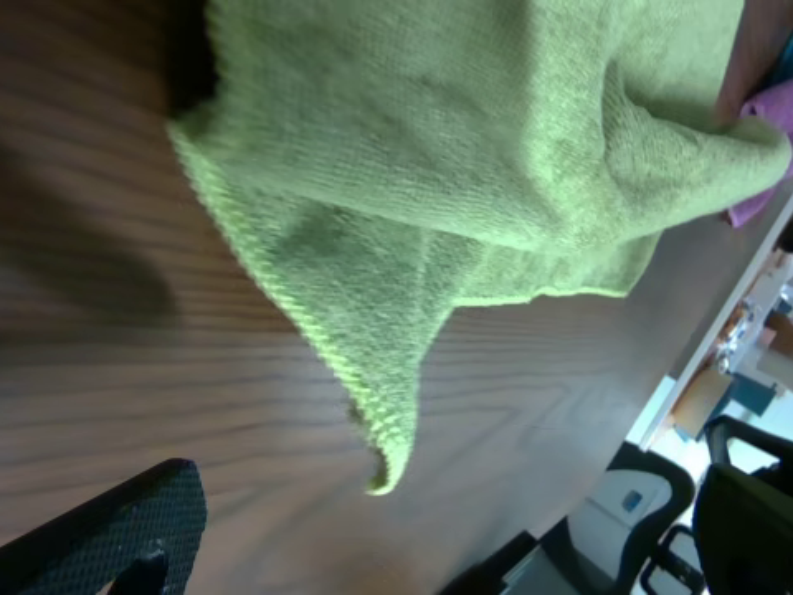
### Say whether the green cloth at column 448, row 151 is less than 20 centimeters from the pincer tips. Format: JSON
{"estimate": true}

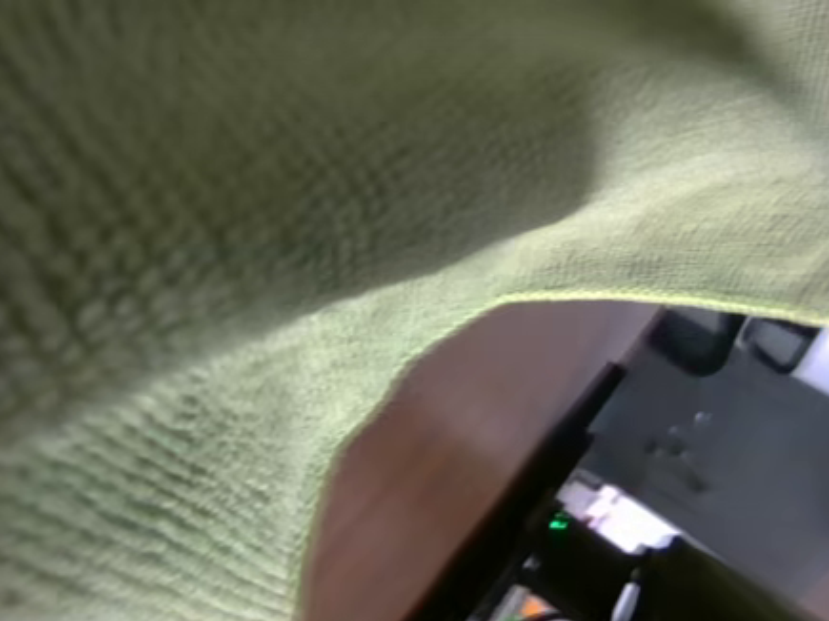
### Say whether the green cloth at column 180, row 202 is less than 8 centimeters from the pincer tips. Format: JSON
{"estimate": true}

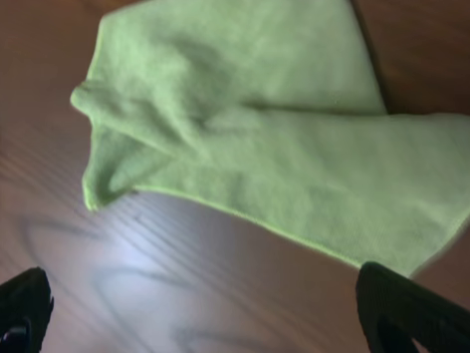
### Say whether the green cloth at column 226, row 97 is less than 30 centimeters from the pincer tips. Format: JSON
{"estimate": true}

